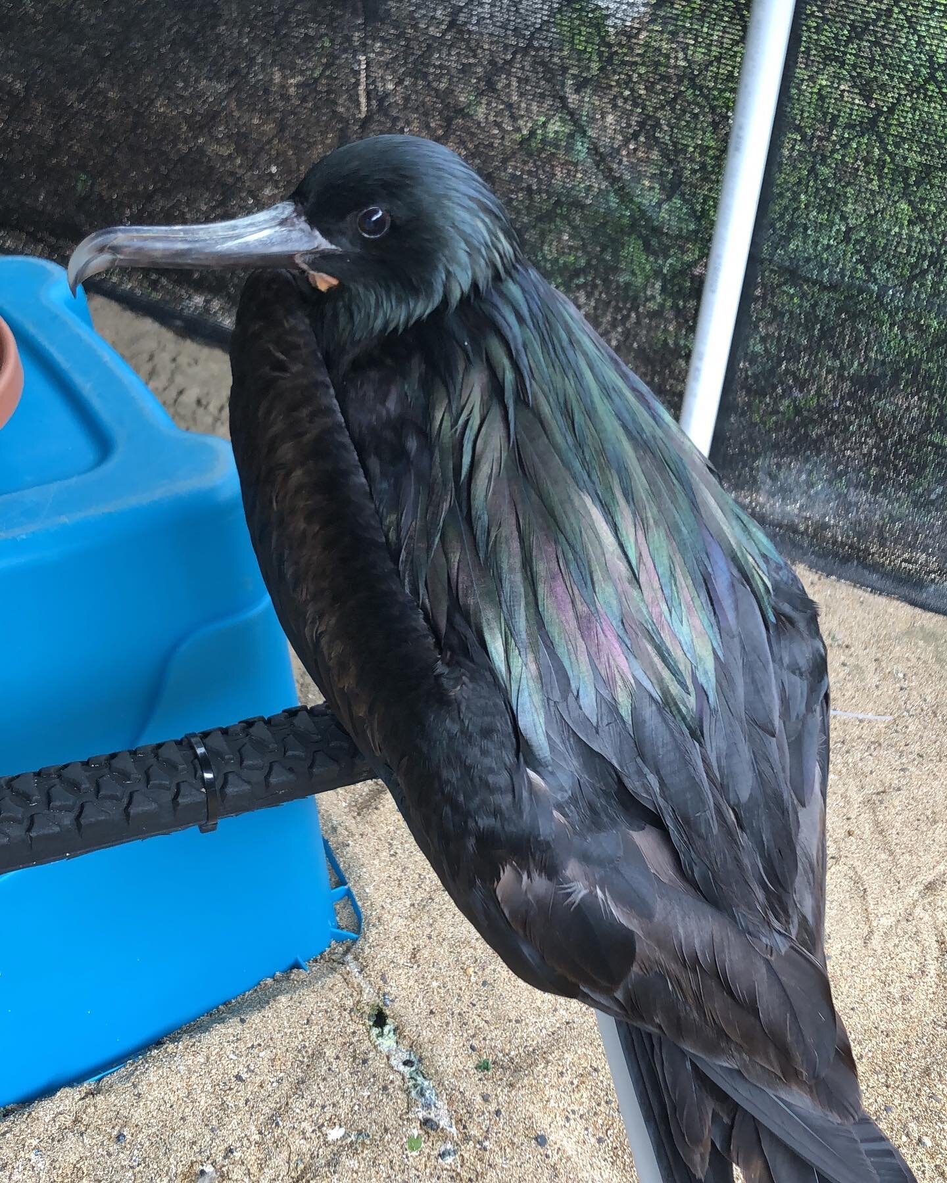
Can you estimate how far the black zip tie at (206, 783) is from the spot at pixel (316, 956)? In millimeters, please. Close to 245 mm.
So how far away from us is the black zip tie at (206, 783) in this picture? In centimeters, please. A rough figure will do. 76 cm from the camera.
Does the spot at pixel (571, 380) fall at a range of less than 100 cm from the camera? yes
